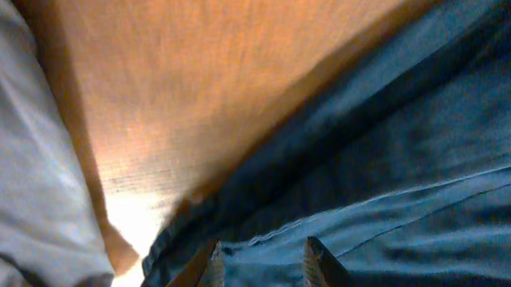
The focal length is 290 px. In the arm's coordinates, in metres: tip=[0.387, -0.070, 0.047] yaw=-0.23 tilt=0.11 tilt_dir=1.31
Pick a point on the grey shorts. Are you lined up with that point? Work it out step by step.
Grey shorts: at (23, 168)
Spot straight below the gripper: (263, 177)
Gap right in the image ≈ -0.113 m
Gap up in the image ≈ 0.009 m
Image right, in the arm's axes = (cos(yaw), sin(yaw)) = (cos(-0.23), sin(-0.23)) = (0.974, -0.228)
Image up, in the arm's axes = (-sin(yaw), cos(yaw)) = (0.228, 0.974)
Move = gap right × image right + gap up × image up = -0.113 × (0.974, -0.228) + 0.009 × (0.228, 0.974) = (-0.108, 0.035) m
Target = tip + move = (0.387, -0.070) + (-0.108, 0.035) = (0.279, -0.035) m
Distance to move = √((-0.108)² + 0.035²) = 0.114 m
Lined up (within 0.02 m)? 0.114 ≥ 0.02, so no
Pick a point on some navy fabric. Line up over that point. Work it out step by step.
Navy fabric: at (408, 168)
Spot straight below the gripper: (263, 177)
Gap right in the image ≈ 0.067 m
Gap up in the image ≈ 0.011 m
Image right, in the arm's axes = (cos(yaw), sin(yaw)) = (cos(-0.23), sin(-0.23)) = (0.974, -0.228)
Image up, in the arm's axes = (-sin(yaw), cos(yaw)) = (0.228, 0.974)
Move = gap right × image right + gap up × image up = 0.067 × (0.974, -0.228) + 0.011 × (0.228, 0.974) = (0.068, -0.005) m
Target = tip + move = (0.387, -0.070) + (0.068, -0.005) = (0.455, -0.075) m
Distance to move = √(0.068² + (-0.005)²) = 0.068 m
Lined up already (within 0.02 m)? 0.068 ≥ 0.02, so no
